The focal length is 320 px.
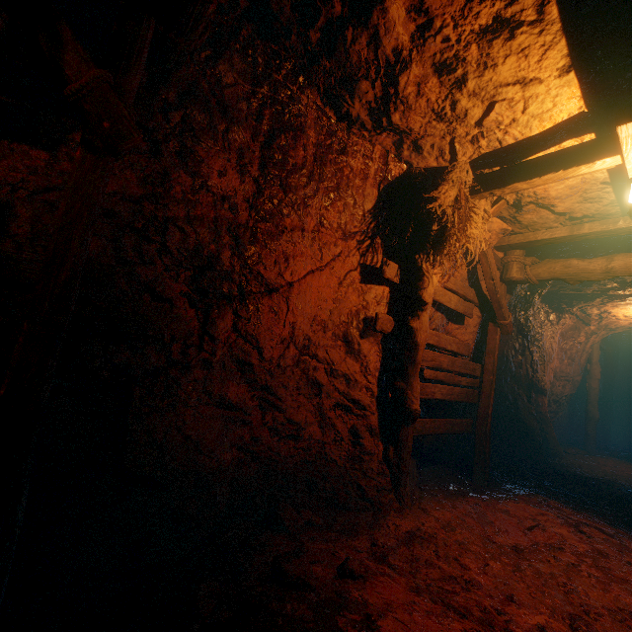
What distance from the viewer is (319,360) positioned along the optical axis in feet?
12.7

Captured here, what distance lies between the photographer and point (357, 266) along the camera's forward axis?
13.7 ft

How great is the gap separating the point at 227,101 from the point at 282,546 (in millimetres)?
4109

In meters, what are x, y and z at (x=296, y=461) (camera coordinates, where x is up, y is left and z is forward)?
(-1.71, 0.23, 3.70)

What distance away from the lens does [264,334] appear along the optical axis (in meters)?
3.15

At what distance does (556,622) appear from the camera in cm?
240

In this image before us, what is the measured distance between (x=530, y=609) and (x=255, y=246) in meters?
3.83

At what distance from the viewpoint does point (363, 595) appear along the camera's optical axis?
2.20 meters

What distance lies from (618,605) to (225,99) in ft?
18.7

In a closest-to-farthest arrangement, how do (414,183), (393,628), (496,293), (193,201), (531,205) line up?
(393,628) < (193,201) < (414,183) < (531,205) < (496,293)

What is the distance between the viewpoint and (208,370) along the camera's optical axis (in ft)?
9.46

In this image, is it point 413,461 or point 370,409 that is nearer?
point 370,409

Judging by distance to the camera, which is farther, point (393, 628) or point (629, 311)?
point (629, 311)

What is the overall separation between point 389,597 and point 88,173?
11.1 feet

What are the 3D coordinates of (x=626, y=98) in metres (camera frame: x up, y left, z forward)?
(2.03, -2.90, 2.95)

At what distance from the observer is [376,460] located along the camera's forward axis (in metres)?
3.85

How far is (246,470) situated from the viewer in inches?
130

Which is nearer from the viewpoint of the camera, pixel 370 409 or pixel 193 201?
pixel 193 201

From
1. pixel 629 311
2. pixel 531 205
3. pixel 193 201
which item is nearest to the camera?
pixel 193 201

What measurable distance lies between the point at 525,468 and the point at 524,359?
2.65 meters

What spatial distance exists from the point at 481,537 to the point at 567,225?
4758 millimetres

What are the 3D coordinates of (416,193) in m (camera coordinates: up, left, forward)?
(1.66, -1.35, 4.26)

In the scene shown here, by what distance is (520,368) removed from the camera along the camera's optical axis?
8.13 metres
